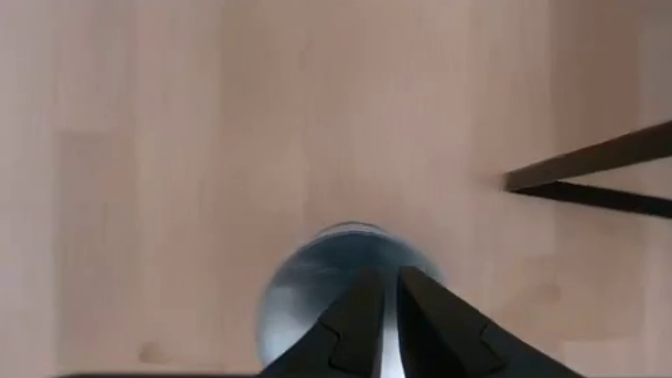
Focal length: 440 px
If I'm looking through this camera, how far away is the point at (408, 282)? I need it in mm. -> 87 mm
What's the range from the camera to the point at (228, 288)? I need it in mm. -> 243 mm
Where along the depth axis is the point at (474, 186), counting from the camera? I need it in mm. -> 243 mm
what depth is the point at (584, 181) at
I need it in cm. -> 24.1 cm
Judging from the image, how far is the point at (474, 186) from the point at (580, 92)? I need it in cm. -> 8.0 cm
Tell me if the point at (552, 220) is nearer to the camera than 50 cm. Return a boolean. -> True
